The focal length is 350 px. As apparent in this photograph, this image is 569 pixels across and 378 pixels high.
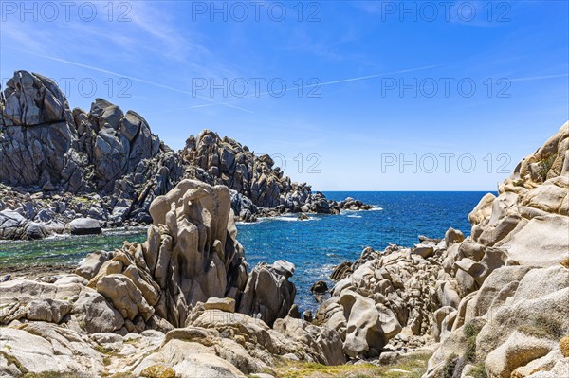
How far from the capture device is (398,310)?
31484 millimetres

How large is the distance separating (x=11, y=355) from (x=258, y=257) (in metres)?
54.2

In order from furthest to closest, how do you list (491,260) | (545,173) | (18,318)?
(545,173), (491,260), (18,318)

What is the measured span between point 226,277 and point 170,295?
556 centimetres

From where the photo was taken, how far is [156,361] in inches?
511

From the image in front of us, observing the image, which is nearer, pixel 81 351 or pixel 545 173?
pixel 81 351

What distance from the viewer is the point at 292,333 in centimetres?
2300

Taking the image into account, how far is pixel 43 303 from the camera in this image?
17.8 m

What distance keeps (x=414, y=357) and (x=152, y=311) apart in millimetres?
16411

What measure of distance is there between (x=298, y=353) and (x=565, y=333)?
46.1 ft

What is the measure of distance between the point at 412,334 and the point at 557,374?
24130 mm

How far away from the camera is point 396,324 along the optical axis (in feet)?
86.0

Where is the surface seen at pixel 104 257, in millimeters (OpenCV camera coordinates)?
(-15303, 5815, 29906)

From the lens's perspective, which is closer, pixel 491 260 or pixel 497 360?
pixel 497 360

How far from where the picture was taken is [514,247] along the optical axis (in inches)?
797

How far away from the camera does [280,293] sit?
111ft

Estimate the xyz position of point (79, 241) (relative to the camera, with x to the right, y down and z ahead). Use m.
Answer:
(-43.26, 10.99, 74.00)

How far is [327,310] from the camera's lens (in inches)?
1288

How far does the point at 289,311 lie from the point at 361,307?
8.42 meters

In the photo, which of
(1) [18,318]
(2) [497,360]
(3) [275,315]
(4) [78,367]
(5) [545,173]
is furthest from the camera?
(3) [275,315]

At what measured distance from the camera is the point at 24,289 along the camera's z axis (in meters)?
20.4

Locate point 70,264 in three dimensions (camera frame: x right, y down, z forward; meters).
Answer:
(-31.34, 11.12, 51.47)
